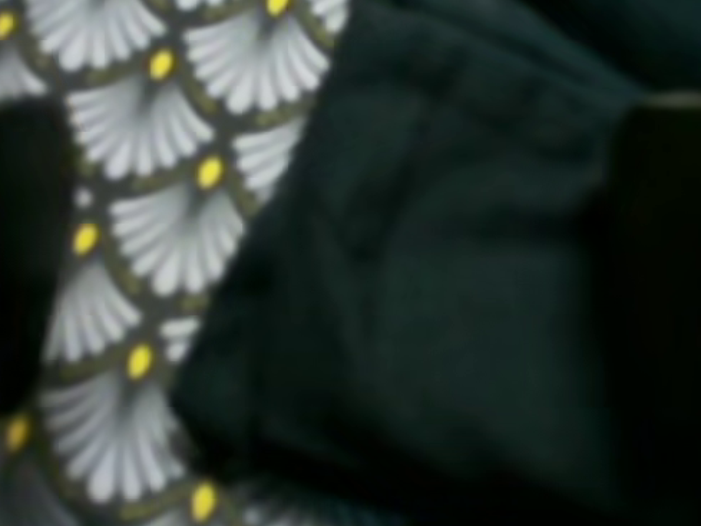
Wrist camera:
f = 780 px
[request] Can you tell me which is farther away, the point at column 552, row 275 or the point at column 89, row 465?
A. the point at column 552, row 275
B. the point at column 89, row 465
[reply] B. the point at column 89, row 465
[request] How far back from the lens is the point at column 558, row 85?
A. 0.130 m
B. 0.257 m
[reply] A. 0.130 m
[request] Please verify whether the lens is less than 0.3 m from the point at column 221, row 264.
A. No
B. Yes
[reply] B. Yes
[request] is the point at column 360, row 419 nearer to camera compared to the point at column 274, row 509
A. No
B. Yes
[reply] B. Yes
